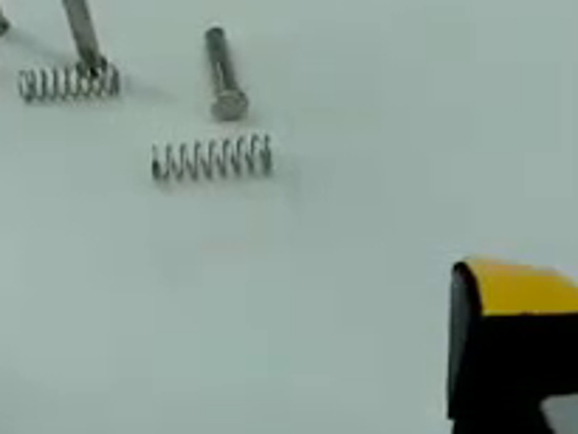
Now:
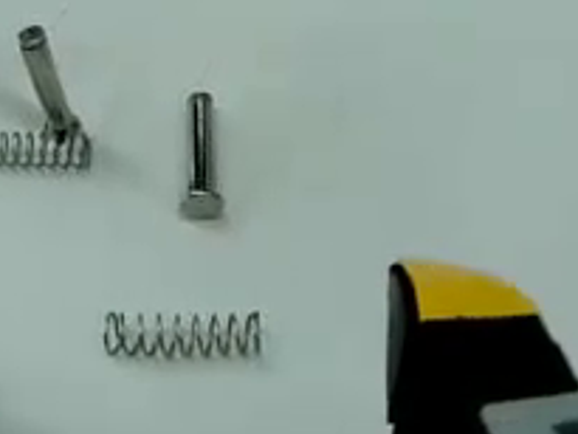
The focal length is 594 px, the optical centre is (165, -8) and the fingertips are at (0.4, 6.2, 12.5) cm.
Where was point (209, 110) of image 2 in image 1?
[224, 41]
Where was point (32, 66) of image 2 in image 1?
[69, 8]
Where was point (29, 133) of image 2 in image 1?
[66, 70]
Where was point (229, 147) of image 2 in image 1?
[245, 68]
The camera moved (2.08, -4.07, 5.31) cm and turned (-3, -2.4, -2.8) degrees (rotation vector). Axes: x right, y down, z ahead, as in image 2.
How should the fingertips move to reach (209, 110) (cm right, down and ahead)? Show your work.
Match in image 1: (224, 41)
Lens distortion: small
Corrected for the turn = (224, 41) rotated by (3, 2.4, 2.8) degrees = (247, 13)
Disparity in y = 13 - 110 = -97 px
Pixels from centre = 13 - (-8) = 21 px
Depth = (focal length * move down - pixels from centre * move ahead) / disparity = (594 * (-4.07) - 21 * 5.31) / (-97) = (-2417.58 - 111.51) / (-97) = -2529.09 / (-97) = 26.1 cm
Right of the camera = (x - centre x) * depth / focal length = (209 - 165) * 26.1 / 594 = 1.9 cm
Down from the camera = (y - centre y) * depth / focal length = (110 - (-8)) * 26.1 / 594 = 5.2 cm
From the fingertips = (right, down, depth) - fingertips = (1.9, 5.2, 26.1) - (0.4, 6.2, 12.5) = (1.5, -1.0, 13.6) cm
Between the fingers? no
